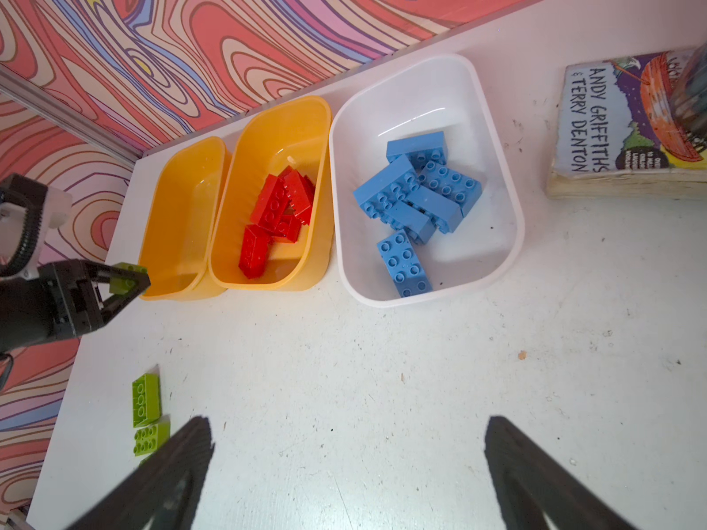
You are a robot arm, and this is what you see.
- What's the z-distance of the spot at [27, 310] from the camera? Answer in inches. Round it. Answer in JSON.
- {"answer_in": 9}
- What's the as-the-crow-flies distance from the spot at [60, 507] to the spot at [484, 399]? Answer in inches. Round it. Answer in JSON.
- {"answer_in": 27}
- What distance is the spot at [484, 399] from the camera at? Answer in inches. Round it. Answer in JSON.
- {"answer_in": 11}
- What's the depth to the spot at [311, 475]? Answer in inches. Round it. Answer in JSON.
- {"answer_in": 12}
